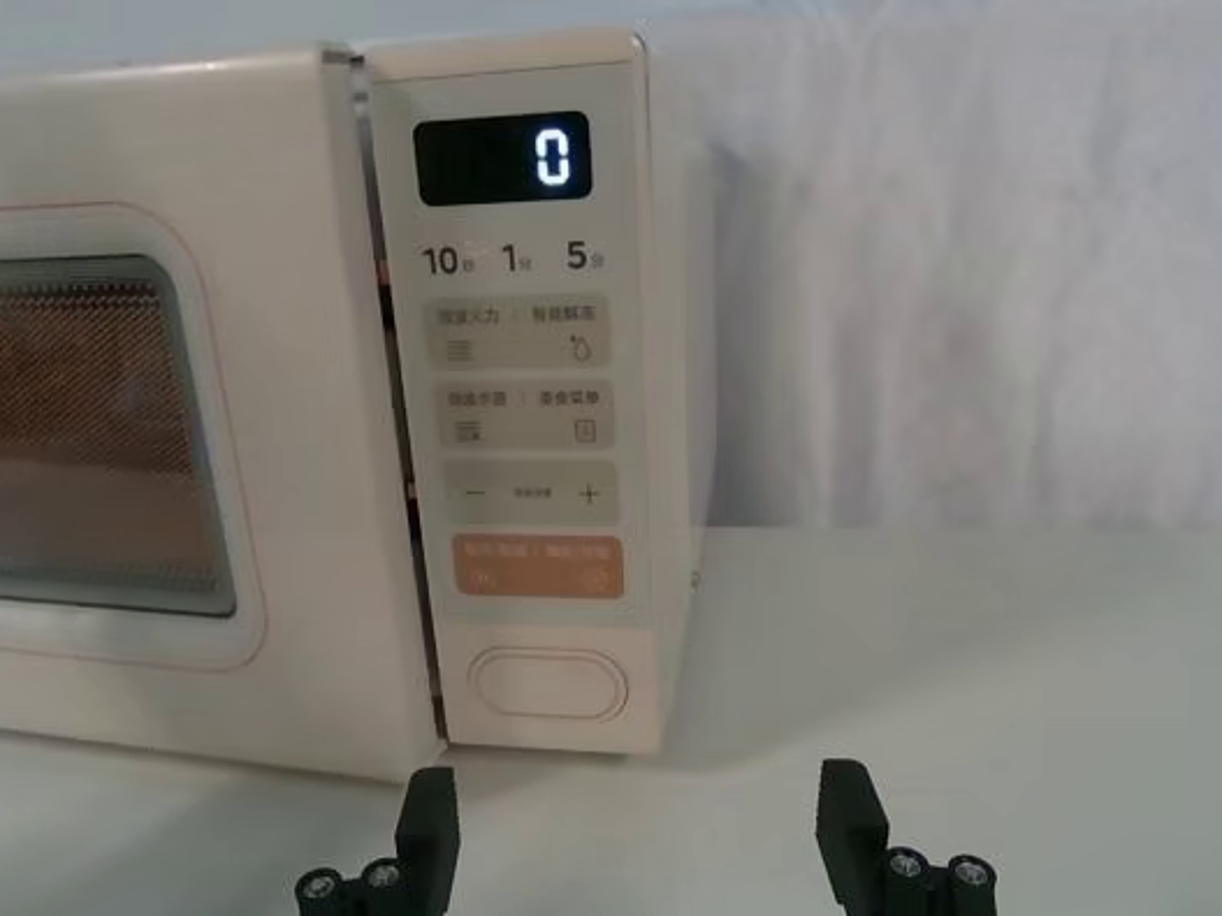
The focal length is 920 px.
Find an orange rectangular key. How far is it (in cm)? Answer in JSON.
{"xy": [543, 569], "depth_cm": 30.8}
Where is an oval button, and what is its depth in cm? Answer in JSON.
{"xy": [546, 682], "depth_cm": 32.4}
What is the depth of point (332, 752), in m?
0.36
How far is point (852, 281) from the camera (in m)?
0.57
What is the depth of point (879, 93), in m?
0.53
